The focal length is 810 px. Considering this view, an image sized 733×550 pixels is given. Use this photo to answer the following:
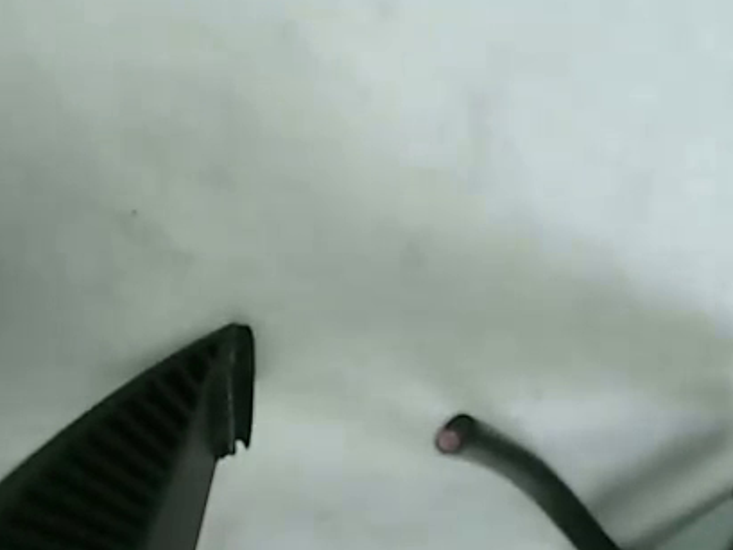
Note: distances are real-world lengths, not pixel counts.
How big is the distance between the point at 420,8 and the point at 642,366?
60mm

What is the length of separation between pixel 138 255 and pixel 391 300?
38 mm

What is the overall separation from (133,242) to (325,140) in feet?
0.106

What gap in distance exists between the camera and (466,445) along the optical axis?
129mm

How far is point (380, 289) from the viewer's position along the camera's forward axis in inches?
4.72

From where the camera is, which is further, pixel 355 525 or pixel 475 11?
pixel 355 525

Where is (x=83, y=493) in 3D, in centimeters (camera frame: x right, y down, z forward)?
(-3.2, 2.5, 9.1)

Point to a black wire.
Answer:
(549, 491)

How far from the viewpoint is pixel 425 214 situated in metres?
0.115

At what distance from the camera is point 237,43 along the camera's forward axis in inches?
4.15

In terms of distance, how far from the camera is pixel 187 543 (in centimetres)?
10.5

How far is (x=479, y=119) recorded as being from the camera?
11.0cm

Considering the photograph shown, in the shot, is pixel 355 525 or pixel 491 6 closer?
pixel 491 6

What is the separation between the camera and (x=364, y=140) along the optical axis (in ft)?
0.364

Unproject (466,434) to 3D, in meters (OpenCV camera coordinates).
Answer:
(0.015, 0.024, 0.128)

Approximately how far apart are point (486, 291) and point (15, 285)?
71 millimetres

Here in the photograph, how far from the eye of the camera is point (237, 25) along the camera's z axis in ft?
0.343
